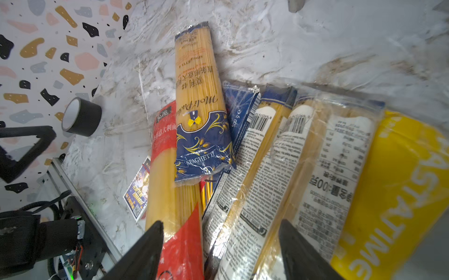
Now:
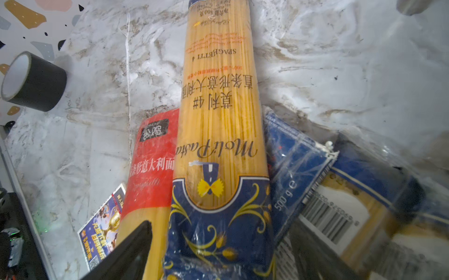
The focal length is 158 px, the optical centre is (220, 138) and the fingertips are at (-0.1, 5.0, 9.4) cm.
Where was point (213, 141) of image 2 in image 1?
[194, 101]
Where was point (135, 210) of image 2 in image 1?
[158, 155]
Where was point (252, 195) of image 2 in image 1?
[215, 119]
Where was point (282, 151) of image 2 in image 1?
[233, 98]
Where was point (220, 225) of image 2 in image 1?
[201, 135]
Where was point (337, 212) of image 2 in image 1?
[262, 117]
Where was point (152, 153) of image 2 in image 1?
[163, 125]
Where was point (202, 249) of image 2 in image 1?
[193, 148]
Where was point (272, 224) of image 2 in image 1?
[229, 131]
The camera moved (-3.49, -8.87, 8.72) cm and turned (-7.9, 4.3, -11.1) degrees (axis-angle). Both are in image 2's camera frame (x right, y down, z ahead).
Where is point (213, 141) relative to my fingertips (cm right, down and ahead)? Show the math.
Same point in image 1: (194, 101)
Lens distortion: small
With the camera's turn undone = (194, 101) rotated by (7.9, -4.3, 11.1) degrees = (191, 71)
Disparity in y = 71 − 141 = -70 px
Pixels from centre = 71 − 138 = -67 px
Depth = (focal length × move down − pixels from centre × move ahead) ÷ disparity = (158 × (-8.87) − (-67) × 8.72) ÷ (-70) = (-1401.46 − (-584.24)) ÷ (-70) = -817.22 ÷ (-70) = 11.7 cm
Right of the camera = (x − centre x) × depth ÷ focal length = (213 − 220) × 11.7 ÷ 158 = -0.5 cm
Down from the camera = (y − centre y) × depth ÷ focal length = (141 − 138) × 11.7 ÷ 158 = 0.2 cm
From the fingertips = (right, down, depth) − fingertips = (-0.5, 0.2, 11.7) − (-0.1, 5.0, 9.4) = (-0.4, -4.8, 2.3) cm
Is that point where the fingertips would close? no
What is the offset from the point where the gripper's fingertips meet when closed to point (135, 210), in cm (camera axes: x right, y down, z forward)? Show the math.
Same point in image 1: (158, 155)
Lens distortion: small
With the camera's turn undone = (158, 155) rotated by (7.9, -4.3, 11.1) degrees = (144, 120)
Disparity in y = 120 − 210 = -90 px
Pixels from centre = 120 − 138 = -18 px
Depth = (focal length × move down − pixels from centre × move ahead) ÷ disparity = (158 × (-8.87) − (-18) × 8.72) ÷ (-90) = (-1401.46 − (-156.96)) ÷ (-90) = -1244.5 ÷ (-90) = 13.8 cm
Right of the camera ≈ -7.5 cm
Down from the camera ≈ 5.9 cm
From the fingertips = (right, down, depth) − fingertips = (-7.5, 5.9, 13.8) − (-0.1, 5.0, 9.4) = (-7.4, 0.9, 4.4) cm
Is that point where the fingertips would close? no
